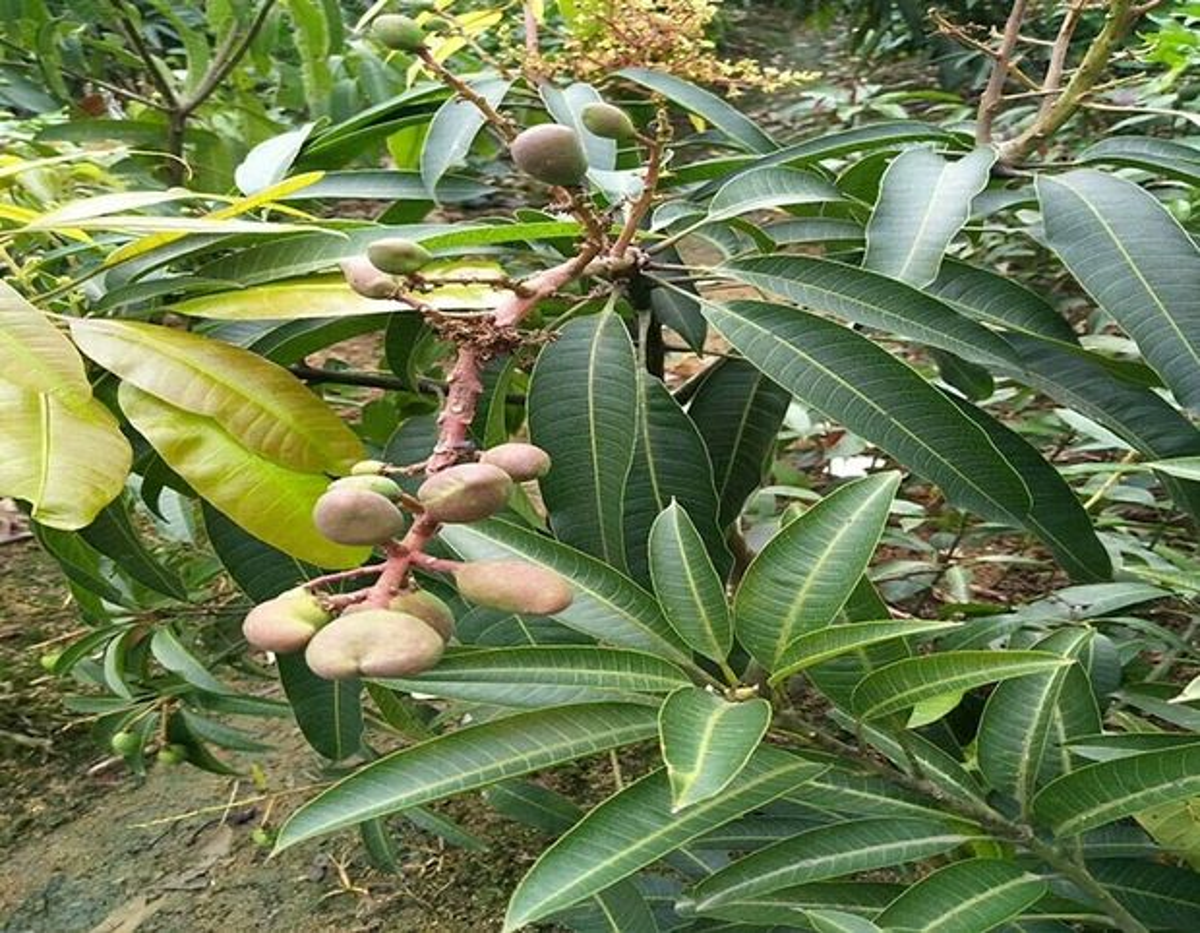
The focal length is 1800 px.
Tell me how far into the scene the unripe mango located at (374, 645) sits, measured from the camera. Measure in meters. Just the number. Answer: 0.692
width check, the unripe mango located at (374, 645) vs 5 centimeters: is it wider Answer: no
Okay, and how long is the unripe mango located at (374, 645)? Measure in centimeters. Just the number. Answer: 5.3
